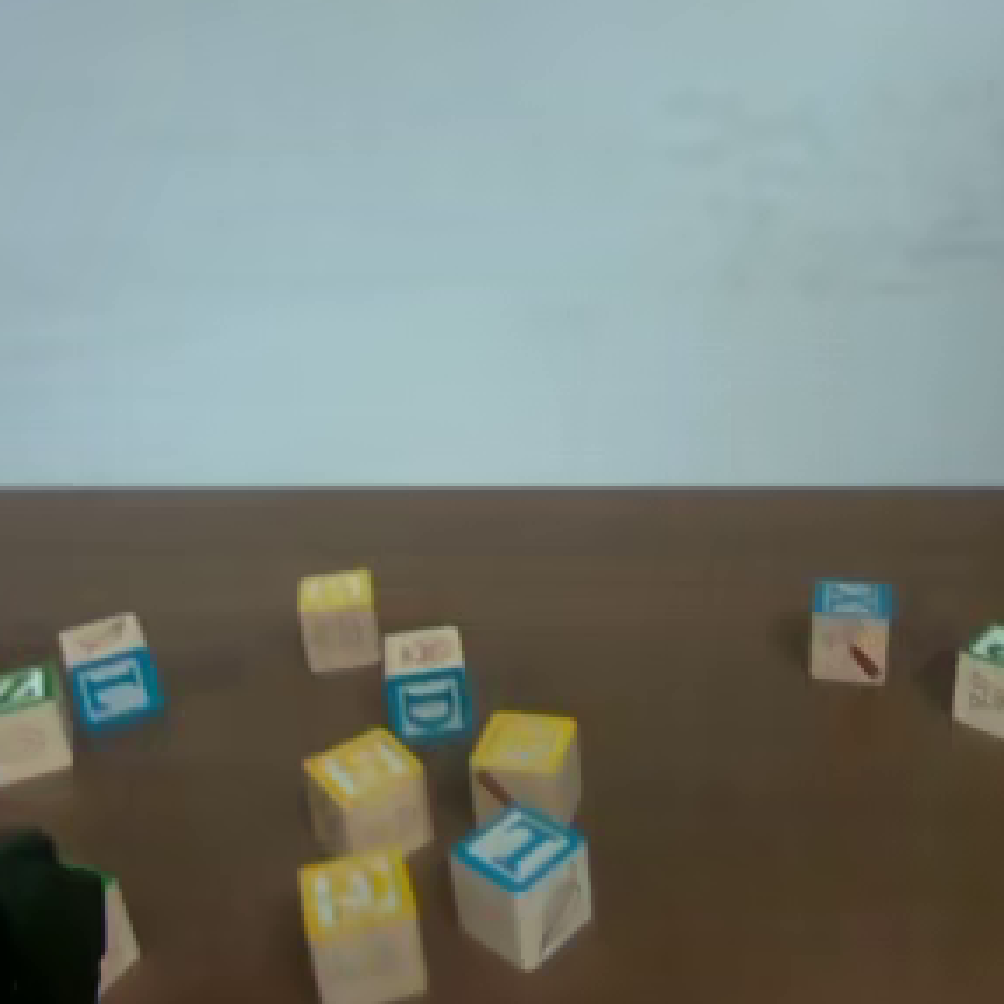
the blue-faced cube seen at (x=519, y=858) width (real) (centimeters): 5
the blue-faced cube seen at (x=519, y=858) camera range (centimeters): 33
